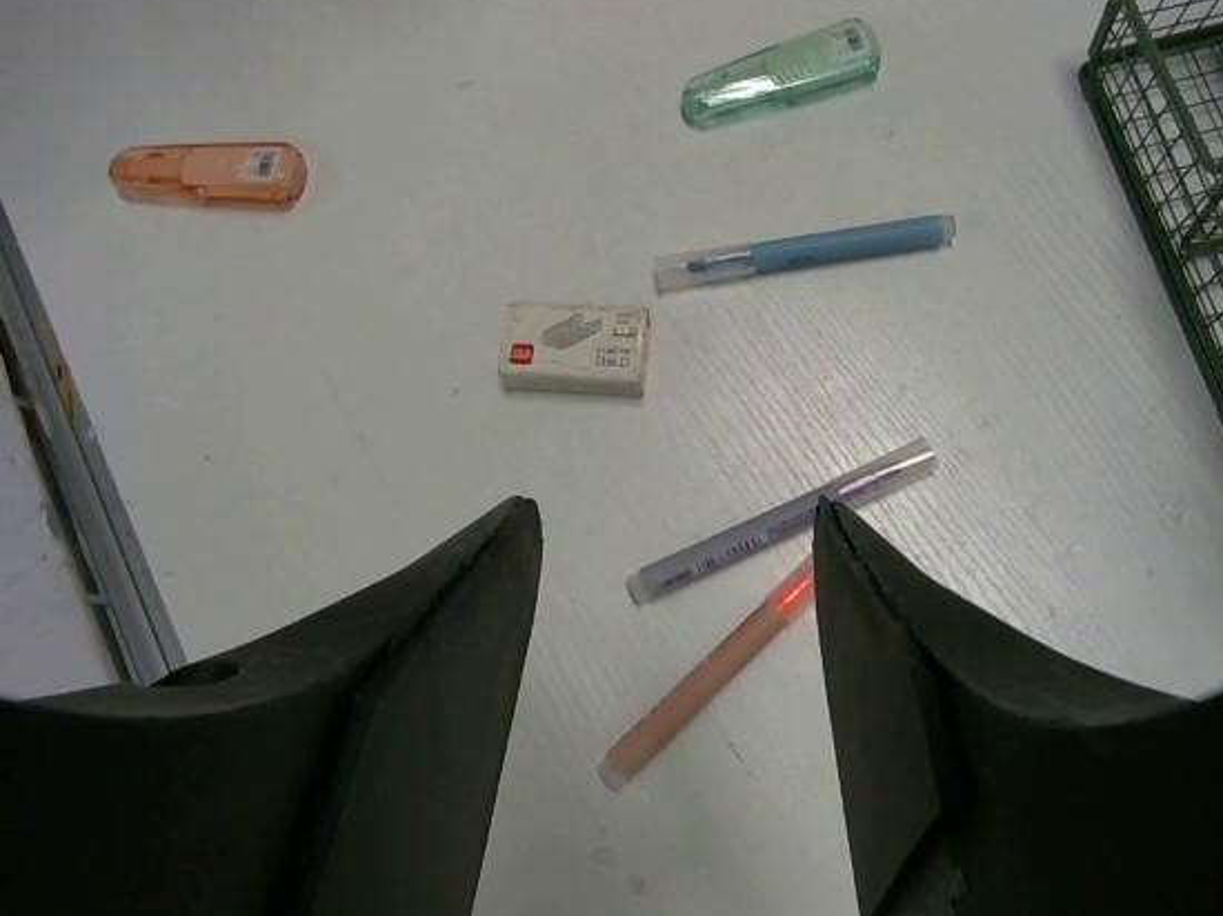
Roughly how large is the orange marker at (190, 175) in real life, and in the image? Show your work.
Physical span: about 8.8 cm
Edge pixels: (110, 175), (305, 175)
Span in pixels = 305 - 110 = 195 px
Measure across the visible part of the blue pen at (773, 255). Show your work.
Physical span: about 11.9 cm
Edge pixels: (655, 275), (954, 227)
Span in pixels = sqrt((954 - 655)^2 + (275 - 227)^2) = 303 px
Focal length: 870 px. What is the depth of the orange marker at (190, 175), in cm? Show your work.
Depth = focal length * physical span / span in pixels = 870 * 8.8 / 195 = 39.3 cm
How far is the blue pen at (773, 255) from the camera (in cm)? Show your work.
Depth = focal length * physical span / span in pixels = 870 * 11.9 / 303 = 34.2 cm
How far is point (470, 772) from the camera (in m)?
0.108
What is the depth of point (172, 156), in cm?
37.3
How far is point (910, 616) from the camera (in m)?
0.094
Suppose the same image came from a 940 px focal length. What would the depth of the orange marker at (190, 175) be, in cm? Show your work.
Depth = focal length * physical span / span in pixels = 940 * 8.8 / 195 = 42.4 cm
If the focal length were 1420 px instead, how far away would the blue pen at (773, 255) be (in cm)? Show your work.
Depth = focal length * physical span / span in pixels = 1420 * 11.9 / 303 = 55.8 cm
